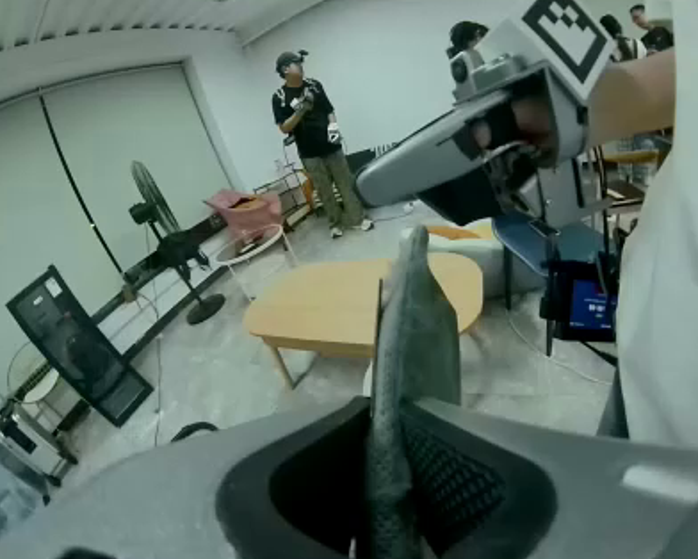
In camera coordinates, pixel (255,251) has a depth of 1.97 m.
The distance separating pixel (314,390) and pixel (196,75) is roughly 3.89 m.
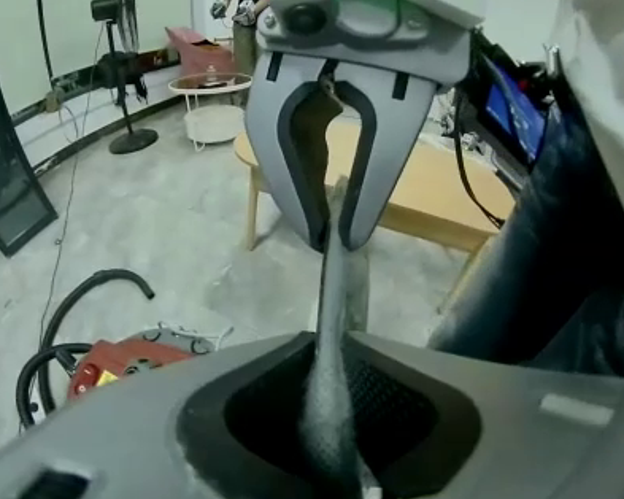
In camera coordinates, pixel (165,134) has a depth of 1.76 m.
The distance separating pixel (165,134) and pixel (456,37) is roughly 2.34 m.
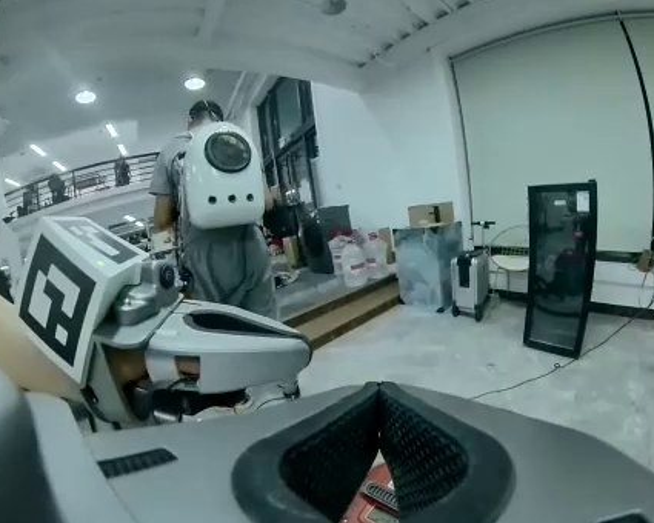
In camera coordinates, pixel (374,163) has a depth of 3.00 m.
The distance separating pixel (487,337) and pixel (226,74) is roughly 8.08 m.
